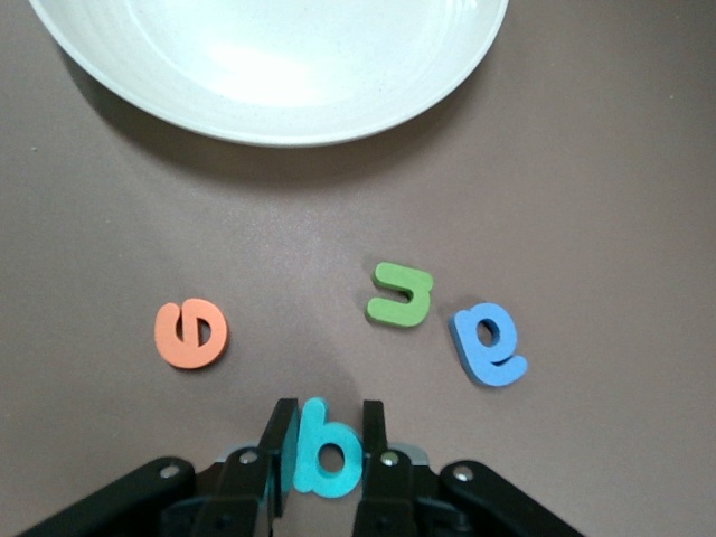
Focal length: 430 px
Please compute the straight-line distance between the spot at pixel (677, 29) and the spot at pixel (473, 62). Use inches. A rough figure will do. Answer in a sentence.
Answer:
A string stretched from the spot at pixel (677, 29) to the spot at pixel (473, 62) would measure 6 inches.
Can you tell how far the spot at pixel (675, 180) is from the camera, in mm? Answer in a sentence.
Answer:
Along the camera's viewing axis, the spot at pixel (675, 180) is 212 millimetres out.
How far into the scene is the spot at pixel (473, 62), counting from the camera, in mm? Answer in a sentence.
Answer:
The spot at pixel (473, 62) appears at a camera distance of 175 millimetres.
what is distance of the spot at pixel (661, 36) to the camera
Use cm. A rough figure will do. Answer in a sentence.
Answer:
The camera sees the spot at pixel (661, 36) at a depth of 23 centimetres.
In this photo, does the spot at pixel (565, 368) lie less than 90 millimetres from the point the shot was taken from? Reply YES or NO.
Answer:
NO
